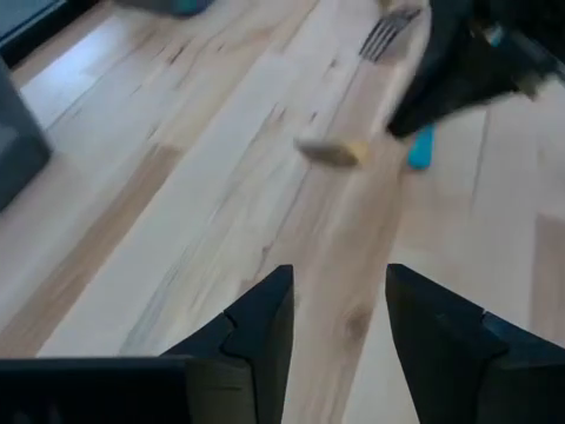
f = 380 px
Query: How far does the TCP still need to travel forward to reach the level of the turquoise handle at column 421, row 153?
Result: 198 mm
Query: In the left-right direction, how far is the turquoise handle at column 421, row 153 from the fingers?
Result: Right 79 mm
